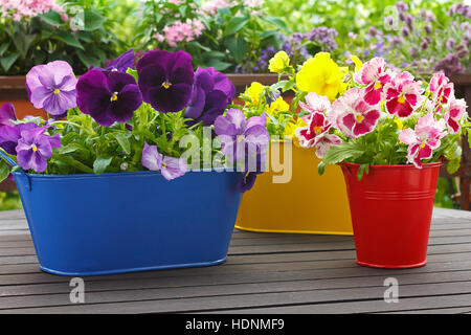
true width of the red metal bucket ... 114 millimeters
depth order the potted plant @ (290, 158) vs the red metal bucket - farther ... The potted plant
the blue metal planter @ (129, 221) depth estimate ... 992 millimeters
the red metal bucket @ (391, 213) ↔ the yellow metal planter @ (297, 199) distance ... 214 millimeters
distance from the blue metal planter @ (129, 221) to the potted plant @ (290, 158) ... 291 millimeters
